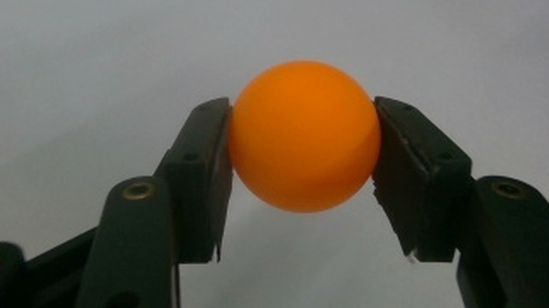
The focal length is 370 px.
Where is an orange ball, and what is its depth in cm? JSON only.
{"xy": [304, 129], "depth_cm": 7.1}
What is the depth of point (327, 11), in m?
0.265
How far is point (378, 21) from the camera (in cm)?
27.2
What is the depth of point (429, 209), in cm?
7.0
